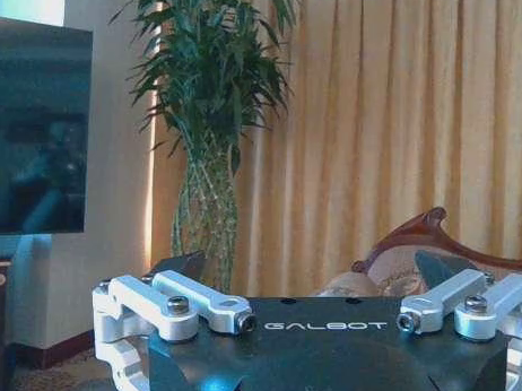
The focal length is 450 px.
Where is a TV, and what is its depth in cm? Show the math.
Position in the image: (7, 81)
Edge pixels: (9, 19), (9, 233)
Apparent size = 233 - 19 = 214 px
Actual size ≈ 92.6 cm
Distance from the camera = focal length × actual size / apparent size = 450 × 92.6 / 214 = 194.7 cm
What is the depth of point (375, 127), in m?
2.455
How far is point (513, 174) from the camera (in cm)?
220.6
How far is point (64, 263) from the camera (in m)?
2.280
